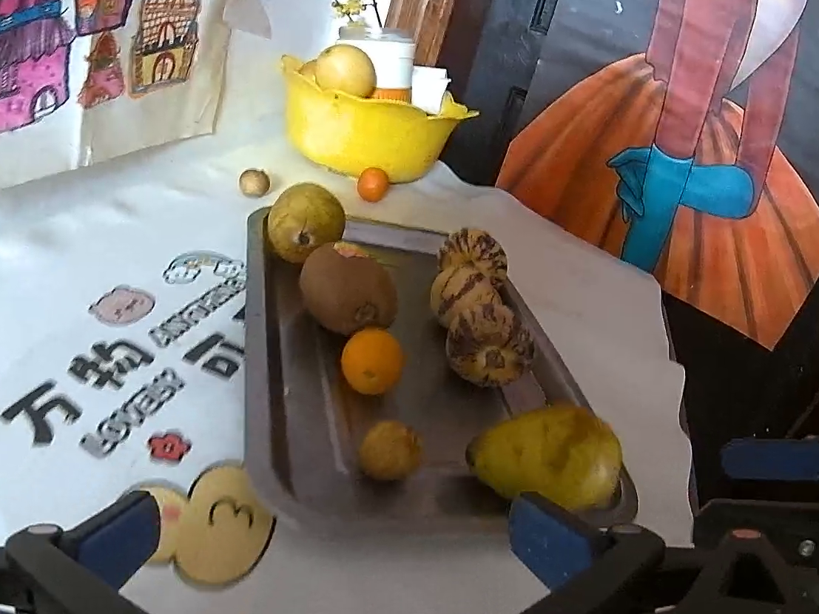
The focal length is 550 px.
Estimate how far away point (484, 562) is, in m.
0.220
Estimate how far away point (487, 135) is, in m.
0.814
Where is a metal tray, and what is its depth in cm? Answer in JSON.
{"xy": [300, 436], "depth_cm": 25.5}
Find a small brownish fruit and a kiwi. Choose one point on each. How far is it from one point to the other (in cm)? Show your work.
Small brownish fruit: at (391, 450), depth ~ 23.4 cm
Kiwi: at (348, 288), depth ~ 29.9 cm
Offset in the image plane ~ 8.1 cm
Depth offset = 29.9 - 23.4 = 6.5 cm
Distance = sqrt(offset in the image plane**2 + depth offset**2) = sqrt(8.1**2 + 6.5**2) = 10.4 cm
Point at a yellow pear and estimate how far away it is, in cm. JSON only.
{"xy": [552, 454], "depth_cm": 22.4}
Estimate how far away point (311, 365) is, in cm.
30.0
